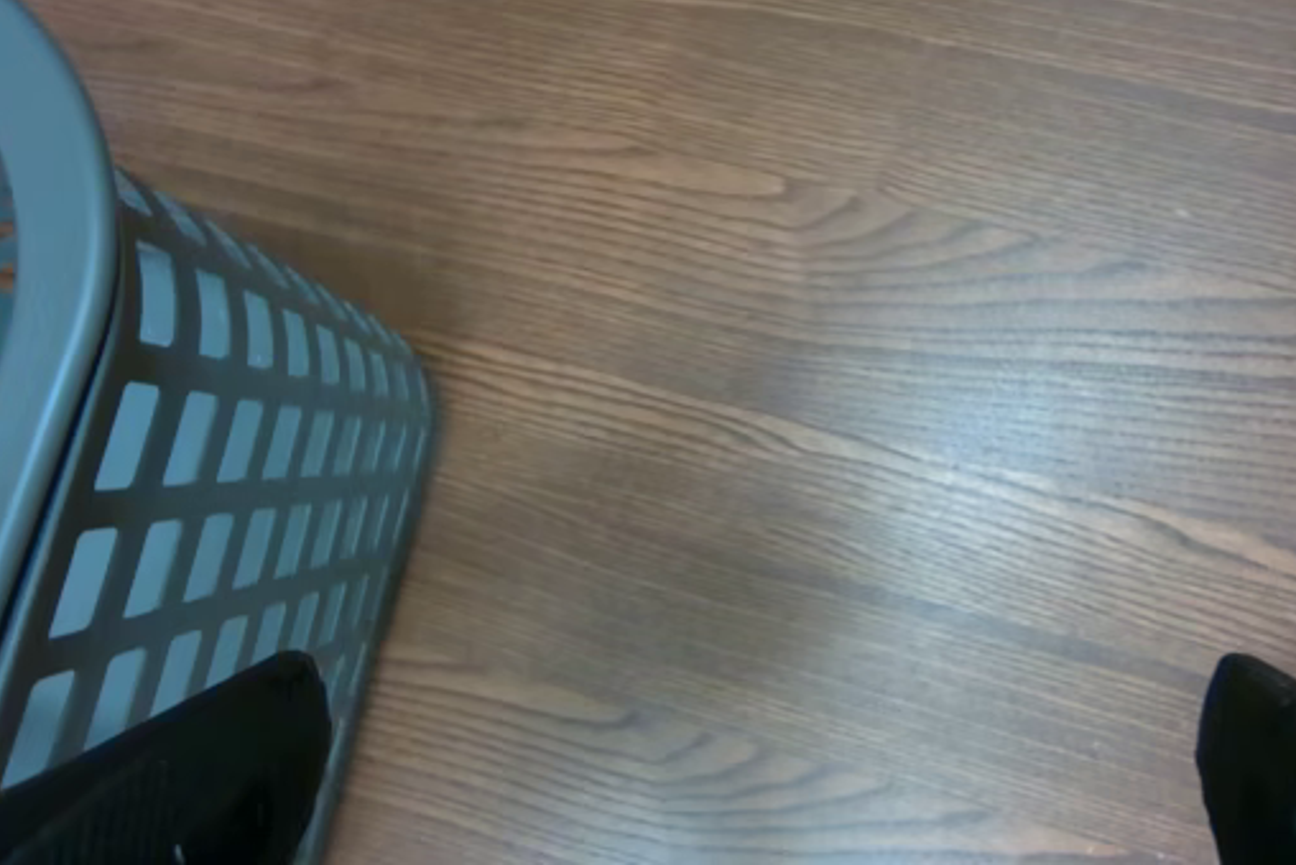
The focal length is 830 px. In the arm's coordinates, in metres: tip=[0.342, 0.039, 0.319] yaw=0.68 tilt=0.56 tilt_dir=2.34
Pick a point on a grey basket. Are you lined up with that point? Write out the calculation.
Grey basket: at (182, 417)
Where the gripper would land: (783, 538)
Offset right in the picture ≈ -0.156 m
Offset up in the picture ≈ 0.041 m
Picture right, in the arm's axes = (cos(yaw), sin(yaw)) = (cos(0.68), sin(0.68)) = (0.778, 0.629)
Picture up, in the arm's axes = (-sin(yaw), cos(yaw)) = (-0.629, 0.778)
Move = offset right × picture right + offset up × picture up = -0.156 × (0.778, 0.629) + 0.041 × (-0.629, 0.778) = (-0.147, -0.066) m
Target = tip + move = (0.342, 0.039) + (-0.147, -0.066) = (0.195, -0.027) m
Length of the move = √((-0.147)² + (-0.066)²) = 0.161 m
Lined up (within 0.02 m)? 0.161 ≥ 0.02, so no
